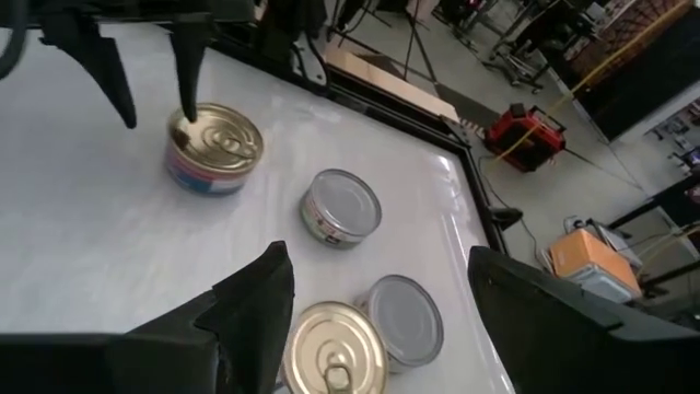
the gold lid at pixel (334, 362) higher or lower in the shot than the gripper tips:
lower
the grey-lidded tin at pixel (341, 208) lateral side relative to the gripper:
left
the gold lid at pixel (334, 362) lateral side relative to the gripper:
left
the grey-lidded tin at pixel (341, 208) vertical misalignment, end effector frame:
down by 82 mm
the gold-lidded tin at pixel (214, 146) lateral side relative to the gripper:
left
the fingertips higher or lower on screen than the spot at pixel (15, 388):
higher
